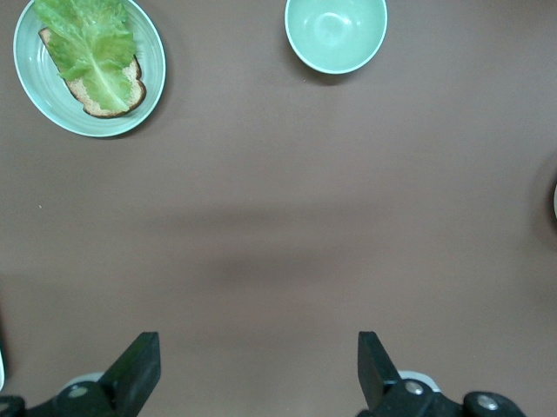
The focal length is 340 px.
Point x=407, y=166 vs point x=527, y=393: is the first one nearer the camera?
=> yep
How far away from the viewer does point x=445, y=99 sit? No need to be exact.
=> approx. 51 centimetres
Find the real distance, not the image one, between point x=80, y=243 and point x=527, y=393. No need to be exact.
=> approx. 84 centimetres
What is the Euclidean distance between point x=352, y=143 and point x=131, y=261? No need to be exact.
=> approx. 40 centimetres
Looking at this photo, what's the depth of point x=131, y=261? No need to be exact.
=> approx. 54 centimetres
